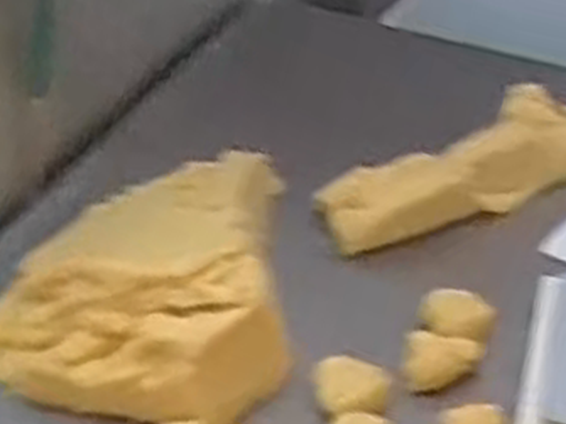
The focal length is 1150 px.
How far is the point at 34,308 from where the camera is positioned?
0.83 meters

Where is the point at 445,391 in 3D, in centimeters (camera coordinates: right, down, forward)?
(11.2, 12.3, 79.8)

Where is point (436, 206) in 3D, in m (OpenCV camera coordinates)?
(0.122, -0.004, 0.913)

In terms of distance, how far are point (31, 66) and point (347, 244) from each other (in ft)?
1.01

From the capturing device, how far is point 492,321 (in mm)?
827

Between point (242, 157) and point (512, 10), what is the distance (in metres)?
0.49

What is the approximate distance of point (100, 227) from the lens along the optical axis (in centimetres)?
87.6

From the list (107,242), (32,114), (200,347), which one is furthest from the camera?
(32,114)

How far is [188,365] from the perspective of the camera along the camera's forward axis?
76.2 centimetres

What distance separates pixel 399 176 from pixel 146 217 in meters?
0.21

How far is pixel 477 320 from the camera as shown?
0.82 m

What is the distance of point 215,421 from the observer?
769 mm

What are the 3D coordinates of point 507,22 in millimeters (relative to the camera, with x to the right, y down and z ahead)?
(263, -221, 1335)

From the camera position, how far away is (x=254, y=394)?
0.77 meters

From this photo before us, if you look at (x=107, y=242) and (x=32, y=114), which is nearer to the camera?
(x=107, y=242)

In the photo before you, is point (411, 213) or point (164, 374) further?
point (411, 213)

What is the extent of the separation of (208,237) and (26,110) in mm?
264

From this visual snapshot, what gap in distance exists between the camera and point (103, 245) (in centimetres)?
84.0

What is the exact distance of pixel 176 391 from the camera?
769mm

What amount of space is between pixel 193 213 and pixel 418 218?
0.19 metres

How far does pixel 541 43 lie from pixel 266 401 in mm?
726

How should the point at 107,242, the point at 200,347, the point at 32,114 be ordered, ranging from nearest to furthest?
the point at 200,347 < the point at 107,242 < the point at 32,114
